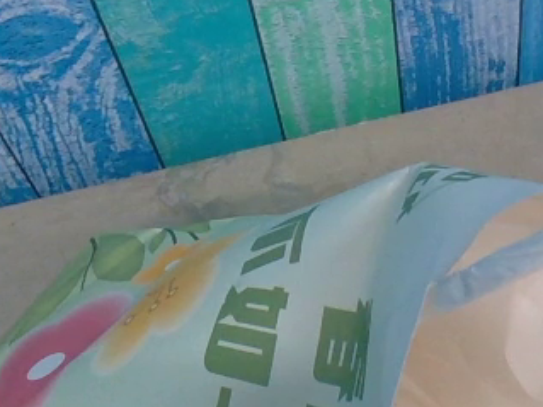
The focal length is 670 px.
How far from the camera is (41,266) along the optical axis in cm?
46.3

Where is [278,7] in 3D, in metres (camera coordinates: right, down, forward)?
(0.006, -0.131, 0.451)

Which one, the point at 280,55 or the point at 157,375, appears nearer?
the point at 157,375

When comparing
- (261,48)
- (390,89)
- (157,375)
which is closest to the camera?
(157,375)

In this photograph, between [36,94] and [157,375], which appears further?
[36,94]

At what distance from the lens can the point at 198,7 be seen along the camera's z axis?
1.461ft

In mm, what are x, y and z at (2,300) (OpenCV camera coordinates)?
(-168, 62, 450)

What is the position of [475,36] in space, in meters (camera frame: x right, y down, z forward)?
(0.151, -0.124, 0.477)

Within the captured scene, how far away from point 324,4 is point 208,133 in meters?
0.13

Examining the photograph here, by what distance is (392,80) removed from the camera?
0.50 m

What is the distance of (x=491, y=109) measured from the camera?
0.48 m

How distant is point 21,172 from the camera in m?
0.52

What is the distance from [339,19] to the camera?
18.12 inches

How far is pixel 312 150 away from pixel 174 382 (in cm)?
33.3

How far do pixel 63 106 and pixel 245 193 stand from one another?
0.14 m

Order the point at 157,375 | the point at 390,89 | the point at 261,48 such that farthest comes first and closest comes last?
the point at 390,89, the point at 261,48, the point at 157,375

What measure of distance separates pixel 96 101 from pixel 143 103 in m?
0.03

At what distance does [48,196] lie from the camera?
51.0cm

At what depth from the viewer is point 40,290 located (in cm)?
44.9

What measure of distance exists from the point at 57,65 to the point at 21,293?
15.0cm

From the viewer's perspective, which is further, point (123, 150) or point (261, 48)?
point (123, 150)

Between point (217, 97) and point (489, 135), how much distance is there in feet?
0.65

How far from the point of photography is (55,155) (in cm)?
51.1
